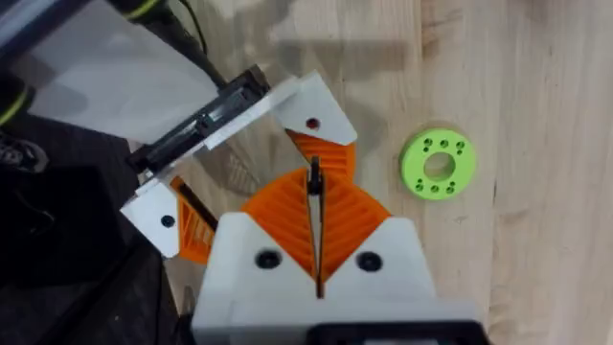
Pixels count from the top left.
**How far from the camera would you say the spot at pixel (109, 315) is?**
roughly 32.4 cm

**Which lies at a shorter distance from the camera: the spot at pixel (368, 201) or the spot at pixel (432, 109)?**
the spot at pixel (368, 201)

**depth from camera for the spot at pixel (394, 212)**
roughly 45.5 cm

